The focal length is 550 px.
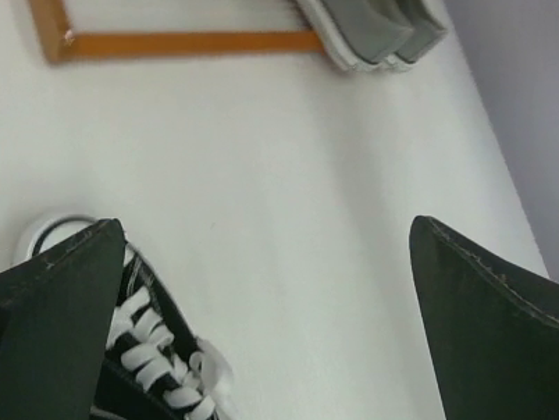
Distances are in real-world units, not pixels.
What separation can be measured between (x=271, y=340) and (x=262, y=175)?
145 mm

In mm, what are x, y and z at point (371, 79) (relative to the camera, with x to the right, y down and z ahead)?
(110, -155, 640)

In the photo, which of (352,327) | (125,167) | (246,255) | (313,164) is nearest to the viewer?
(125,167)

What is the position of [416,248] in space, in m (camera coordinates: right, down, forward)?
(0.036, 0.010, 0.145)

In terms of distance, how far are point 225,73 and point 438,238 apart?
41.7 cm

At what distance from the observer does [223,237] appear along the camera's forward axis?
0.455 metres

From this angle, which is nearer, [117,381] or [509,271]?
[509,271]

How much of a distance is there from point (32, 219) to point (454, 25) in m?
0.743

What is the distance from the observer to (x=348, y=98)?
604mm

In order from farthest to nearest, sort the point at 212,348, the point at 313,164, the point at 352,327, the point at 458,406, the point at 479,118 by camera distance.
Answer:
1. the point at 479,118
2. the point at 313,164
3. the point at 352,327
4. the point at 212,348
5. the point at 458,406

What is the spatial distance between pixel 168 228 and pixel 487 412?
13.83 inches

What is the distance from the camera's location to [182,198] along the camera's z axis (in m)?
0.443

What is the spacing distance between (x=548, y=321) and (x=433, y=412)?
0.499m

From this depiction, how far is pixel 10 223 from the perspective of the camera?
360mm

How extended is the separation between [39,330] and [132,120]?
1.188 feet

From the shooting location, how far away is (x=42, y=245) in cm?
33.2

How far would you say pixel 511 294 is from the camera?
92 millimetres

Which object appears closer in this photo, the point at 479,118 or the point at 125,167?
the point at 125,167

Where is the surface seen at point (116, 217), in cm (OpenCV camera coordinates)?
(-12.2, 0.5, 40.5)

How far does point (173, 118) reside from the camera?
1.508 feet

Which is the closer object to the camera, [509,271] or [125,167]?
[509,271]

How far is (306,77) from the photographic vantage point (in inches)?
22.61

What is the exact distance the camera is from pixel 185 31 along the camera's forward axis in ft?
1.629
